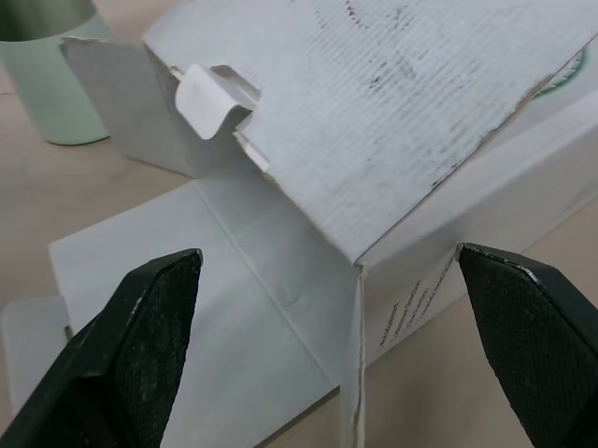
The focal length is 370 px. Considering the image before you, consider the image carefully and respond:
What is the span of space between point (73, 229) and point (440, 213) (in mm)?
192

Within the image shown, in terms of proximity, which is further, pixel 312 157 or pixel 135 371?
pixel 312 157

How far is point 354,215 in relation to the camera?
80 millimetres

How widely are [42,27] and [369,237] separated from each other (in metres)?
0.240

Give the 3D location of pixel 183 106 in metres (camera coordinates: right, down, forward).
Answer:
(-0.039, -0.040, 0.120)

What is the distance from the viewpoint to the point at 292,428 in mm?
130

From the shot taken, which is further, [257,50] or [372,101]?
[257,50]

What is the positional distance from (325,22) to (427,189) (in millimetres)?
69

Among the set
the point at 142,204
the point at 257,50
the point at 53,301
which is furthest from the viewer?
the point at 142,204

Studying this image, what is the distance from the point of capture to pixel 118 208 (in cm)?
20.7

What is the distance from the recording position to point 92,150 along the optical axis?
0.243 metres

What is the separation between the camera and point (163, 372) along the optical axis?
0.072 m

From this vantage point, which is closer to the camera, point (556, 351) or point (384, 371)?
point (556, 351)

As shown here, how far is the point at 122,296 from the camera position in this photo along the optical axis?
6.8 cm

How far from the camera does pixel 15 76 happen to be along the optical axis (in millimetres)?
224

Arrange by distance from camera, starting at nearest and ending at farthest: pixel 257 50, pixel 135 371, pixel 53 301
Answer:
pixel 135 371 < pixel 257 50 < pixel 53 301

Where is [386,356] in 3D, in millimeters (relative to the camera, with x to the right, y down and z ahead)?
(33, 50, 140)

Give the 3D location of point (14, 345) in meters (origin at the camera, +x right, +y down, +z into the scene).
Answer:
(-0.122, 0.051, 0.155)

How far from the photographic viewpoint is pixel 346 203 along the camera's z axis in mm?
82

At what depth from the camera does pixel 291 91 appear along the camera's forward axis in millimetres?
106

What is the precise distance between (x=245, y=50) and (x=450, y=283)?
0.346ft

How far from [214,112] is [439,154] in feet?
0.224

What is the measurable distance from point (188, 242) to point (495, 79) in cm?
15.5
